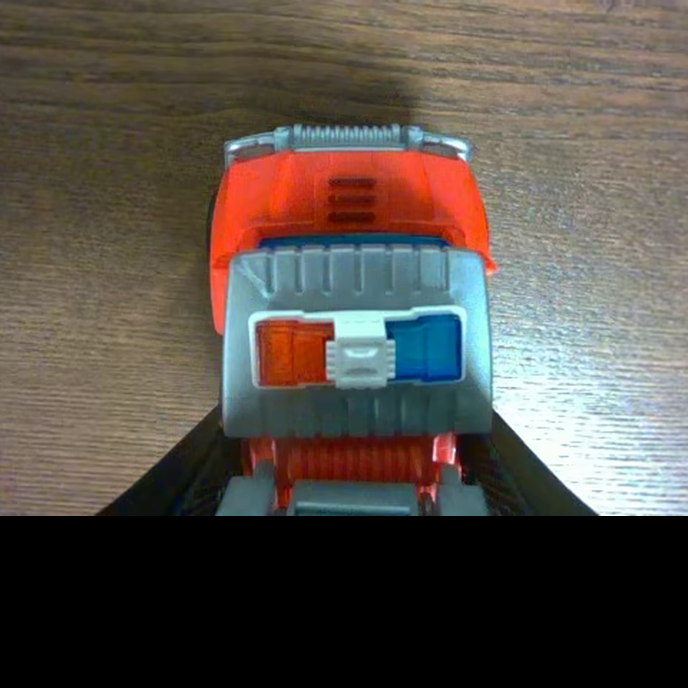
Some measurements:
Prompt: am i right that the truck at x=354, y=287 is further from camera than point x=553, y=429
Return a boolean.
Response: false

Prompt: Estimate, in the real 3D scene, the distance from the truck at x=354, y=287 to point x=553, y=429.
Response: 4.2 inches

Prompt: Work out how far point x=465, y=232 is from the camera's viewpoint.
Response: 3.7 inches

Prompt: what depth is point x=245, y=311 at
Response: 3.1 inches

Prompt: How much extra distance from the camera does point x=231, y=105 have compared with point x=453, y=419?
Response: 1.7 inches

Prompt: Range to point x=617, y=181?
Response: 5.2 inches

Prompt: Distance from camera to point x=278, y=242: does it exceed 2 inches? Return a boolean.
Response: true

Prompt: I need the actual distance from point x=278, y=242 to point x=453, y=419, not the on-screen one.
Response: 1.7 inches

